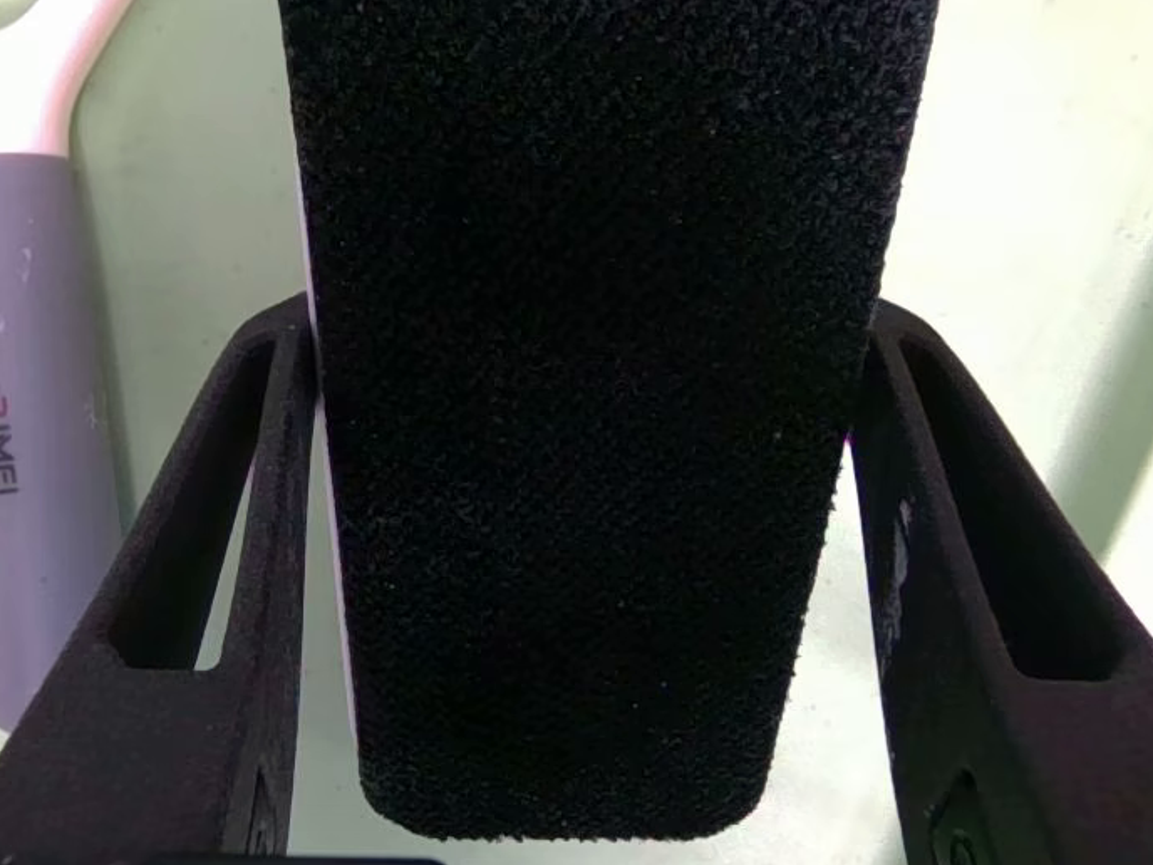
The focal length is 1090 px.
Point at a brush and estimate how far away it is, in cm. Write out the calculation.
Position in the image: (594, 326)
Edges: (310, 306), (872, 306)
Apparent span = 872 - 310 = 562 px
Real span ≈ 5.4 cm
Distance from the camera = focal length · real span / apparent span = 1090 · 5.4 / 562 = 10.5 cm
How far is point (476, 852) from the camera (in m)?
0.18
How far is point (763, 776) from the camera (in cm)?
13.6
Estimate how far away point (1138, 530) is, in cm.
17.4
